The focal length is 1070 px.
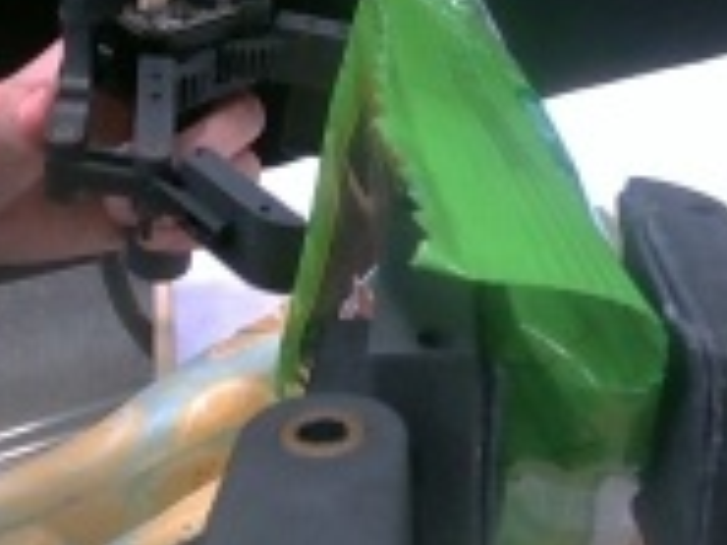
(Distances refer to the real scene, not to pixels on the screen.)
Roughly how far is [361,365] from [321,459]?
0.017 m

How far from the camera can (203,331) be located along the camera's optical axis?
1.446ft

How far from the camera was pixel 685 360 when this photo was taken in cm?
7.7

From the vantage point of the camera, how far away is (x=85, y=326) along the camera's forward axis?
166.1 centimetres

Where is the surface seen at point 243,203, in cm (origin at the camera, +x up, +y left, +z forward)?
(1.7, 2.9, 26.7)

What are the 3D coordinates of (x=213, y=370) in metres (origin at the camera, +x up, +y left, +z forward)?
(-0.025, 0.038, 0.283)

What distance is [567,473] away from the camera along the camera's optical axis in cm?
8.7

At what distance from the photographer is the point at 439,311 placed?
8.2cm

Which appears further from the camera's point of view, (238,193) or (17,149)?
(17,149)

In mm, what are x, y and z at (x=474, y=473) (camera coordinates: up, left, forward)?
(-15, -8, 80)

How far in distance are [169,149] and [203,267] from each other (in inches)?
7.81

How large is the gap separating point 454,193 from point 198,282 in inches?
15.24

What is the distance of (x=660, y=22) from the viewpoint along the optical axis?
1423mm

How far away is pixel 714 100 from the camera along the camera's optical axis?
0.510m

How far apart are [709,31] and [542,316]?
4.867 feet

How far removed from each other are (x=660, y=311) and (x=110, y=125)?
26.2cm

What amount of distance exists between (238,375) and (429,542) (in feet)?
0.661

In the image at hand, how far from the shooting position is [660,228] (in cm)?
9.2

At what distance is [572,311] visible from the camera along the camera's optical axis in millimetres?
82
